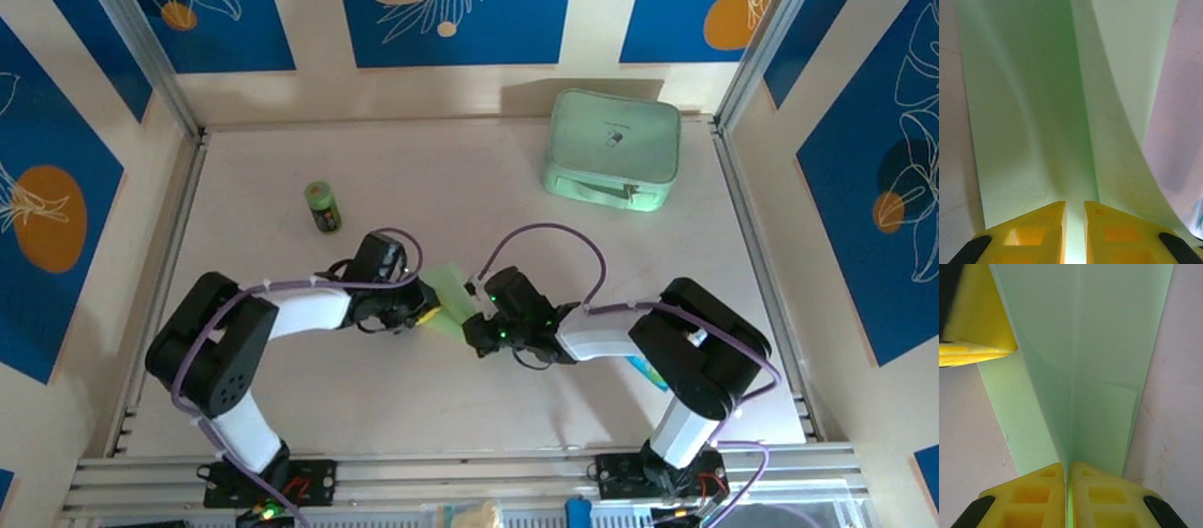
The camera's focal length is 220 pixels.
Specify the displacement of the fingertips to the paper at (1100, 347), resolved along the gripper's left-right, up-down and forward-back axes. Use a full sentence.
The hand-frame displacement from the fingertips to the paper at (1100, 347) is 0.014 m to the right, 0.047 m up and 0.033 m forward.
